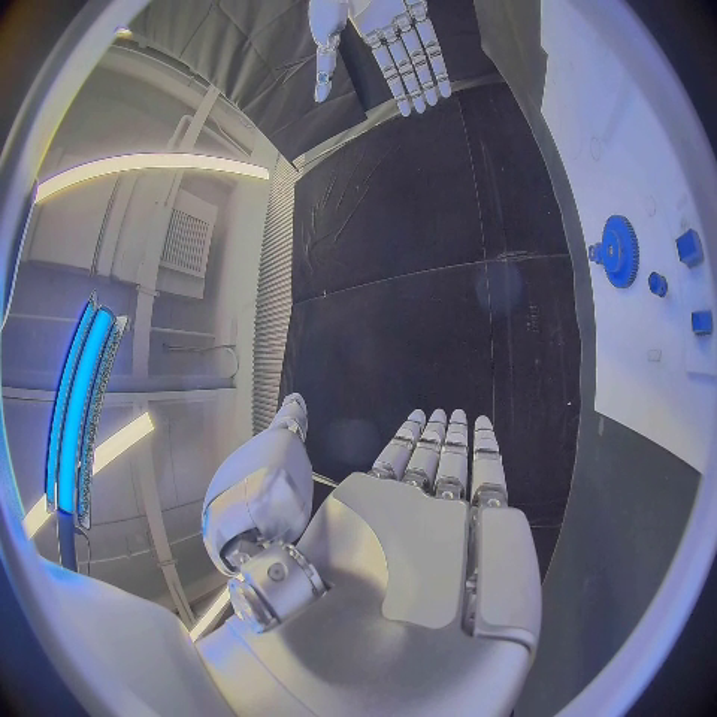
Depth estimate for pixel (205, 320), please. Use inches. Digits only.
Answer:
50.8
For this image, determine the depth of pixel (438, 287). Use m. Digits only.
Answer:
0.693
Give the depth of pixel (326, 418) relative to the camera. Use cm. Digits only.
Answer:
89.1
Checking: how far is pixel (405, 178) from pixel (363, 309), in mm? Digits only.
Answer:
515
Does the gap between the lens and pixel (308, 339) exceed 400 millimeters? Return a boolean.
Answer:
true
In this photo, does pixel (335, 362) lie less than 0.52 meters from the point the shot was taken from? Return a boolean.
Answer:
false
